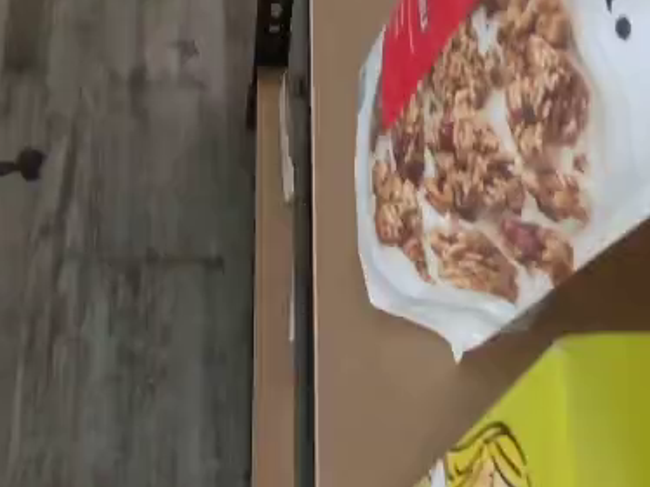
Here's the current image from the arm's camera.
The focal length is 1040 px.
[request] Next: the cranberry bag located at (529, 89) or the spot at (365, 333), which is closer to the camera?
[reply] The cranberry bag located at (529, 89) is the nearer one.
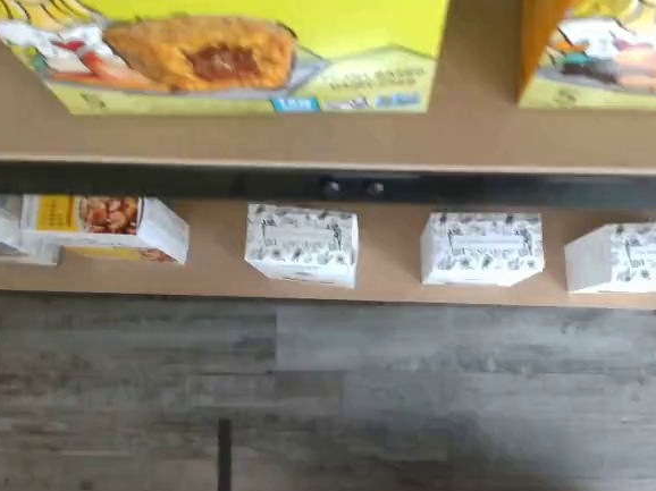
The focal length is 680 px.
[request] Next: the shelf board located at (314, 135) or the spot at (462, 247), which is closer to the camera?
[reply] The shelf board located at (314, 135) is the nearer one.
